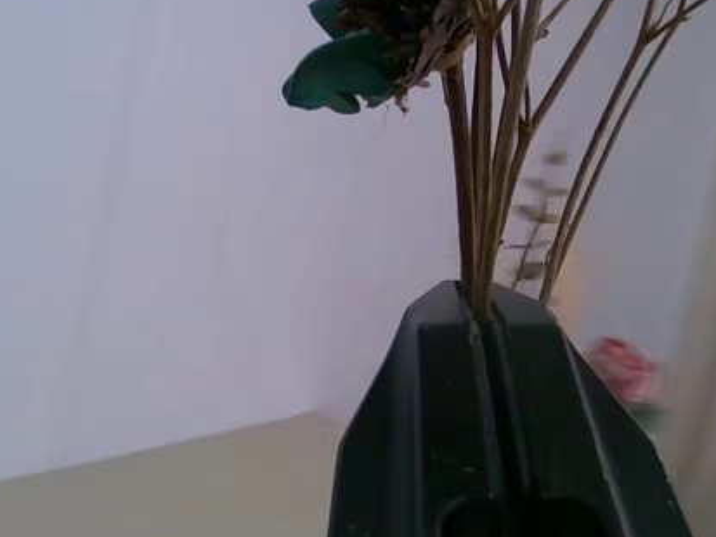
Q: Judging from the image, how far is the clamped brown stems located at (479, 182) from the spot at pixel (80, 420) (cm)?
A: Roughly 65.5cm.
Q: how far away is the spot at pixel (479, 258) from the camera in this shot
Give it in cm.
A: I'd estimate 9.2cm.
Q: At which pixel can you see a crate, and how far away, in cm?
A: This photo doesn't show any crate.
